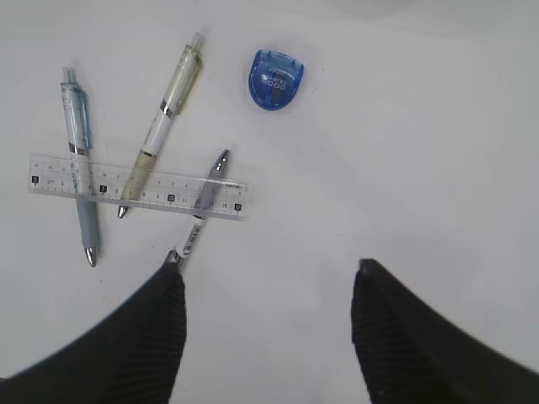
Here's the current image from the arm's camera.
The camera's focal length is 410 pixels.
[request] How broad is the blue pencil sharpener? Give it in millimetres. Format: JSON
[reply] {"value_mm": 36}
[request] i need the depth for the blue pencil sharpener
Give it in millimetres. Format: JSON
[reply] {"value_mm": 290}
